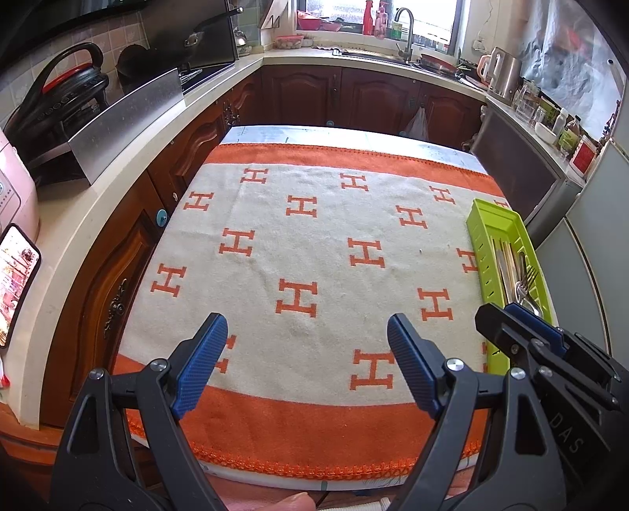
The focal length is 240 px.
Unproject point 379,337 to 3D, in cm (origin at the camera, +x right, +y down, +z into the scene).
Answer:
(8.0, 10.1, 24.8)

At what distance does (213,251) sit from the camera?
31.2cm

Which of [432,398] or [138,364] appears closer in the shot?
[432,398]

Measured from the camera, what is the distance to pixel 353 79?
86.9cm

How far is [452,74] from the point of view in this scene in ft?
2.865

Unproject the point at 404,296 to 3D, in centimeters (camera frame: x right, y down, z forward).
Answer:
(11.9, 6.1, 27.9)

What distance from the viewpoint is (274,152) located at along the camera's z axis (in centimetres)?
45.7

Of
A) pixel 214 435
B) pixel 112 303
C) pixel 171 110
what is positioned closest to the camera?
pixel 214 435

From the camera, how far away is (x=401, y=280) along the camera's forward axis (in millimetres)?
291

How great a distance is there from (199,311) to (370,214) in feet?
0.910

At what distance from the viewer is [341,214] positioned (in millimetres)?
358

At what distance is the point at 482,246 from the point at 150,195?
0.586m

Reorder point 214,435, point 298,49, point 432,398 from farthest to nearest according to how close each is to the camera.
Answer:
point 298,49
point 214,435
point 432,398

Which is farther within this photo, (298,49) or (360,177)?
(298,49)

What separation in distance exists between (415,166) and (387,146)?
91 mm

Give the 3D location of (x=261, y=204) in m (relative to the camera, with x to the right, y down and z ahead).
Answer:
(-0.073, -0.066, 0.368)

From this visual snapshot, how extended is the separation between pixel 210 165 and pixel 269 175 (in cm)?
13.2

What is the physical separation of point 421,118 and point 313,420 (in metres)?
1.200

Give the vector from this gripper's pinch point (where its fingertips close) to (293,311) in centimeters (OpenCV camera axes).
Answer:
(-1.6, 3.8, 13.5)

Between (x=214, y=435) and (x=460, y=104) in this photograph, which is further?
(x=460, y=104)

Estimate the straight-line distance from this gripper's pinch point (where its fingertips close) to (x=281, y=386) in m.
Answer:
0.138

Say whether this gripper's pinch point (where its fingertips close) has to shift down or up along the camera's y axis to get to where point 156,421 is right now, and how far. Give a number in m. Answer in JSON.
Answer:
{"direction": "down", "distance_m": 0.016}

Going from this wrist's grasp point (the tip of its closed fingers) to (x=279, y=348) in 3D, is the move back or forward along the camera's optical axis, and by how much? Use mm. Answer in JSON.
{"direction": "forward", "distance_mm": 109}

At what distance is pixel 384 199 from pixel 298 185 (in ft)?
0.478

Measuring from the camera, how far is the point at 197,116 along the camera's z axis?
0.489 m

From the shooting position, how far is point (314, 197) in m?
0.379

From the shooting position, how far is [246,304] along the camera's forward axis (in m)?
0.269
